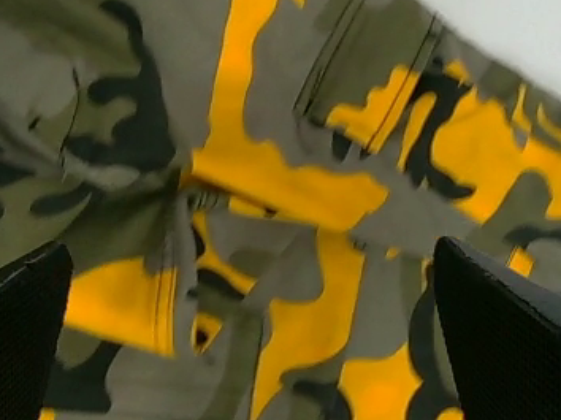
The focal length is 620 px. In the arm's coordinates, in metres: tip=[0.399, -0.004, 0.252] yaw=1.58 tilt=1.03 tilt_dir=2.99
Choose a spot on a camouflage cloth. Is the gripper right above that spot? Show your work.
Camouflage cloth: at (38, 18)
Going straight down, the gripper lands at: (154, 254)
Error right in the picture ~ -0.068 m
Error up in the picture ~ 0.137 m
Picture right, in the arm's axes = (cos(yaw), sin(yaw)) = (cos(1.58), sin(1.58)) = (-0.009, 1.000)
Picture up, in the arm's axes = (-sin(yaw), cos(yaw)) = (-1.000, -0.009)
Move = error right * picture right + error up * picture up = -0.068 * (-0.009, 1.000) + 0.137 * (-1.000, -0.009) = (-0.136, -0.069) m
Goal = tip + move = (0.399, -0.004) + (-0.136, -0.069) = (0.263, -0.073) m
Length of the move = sqrt((-0.136)**2 + (-0.069)**2) = 0.153 m
Lined up (within 0.02 m)? 0.153 >= 0.02, so no
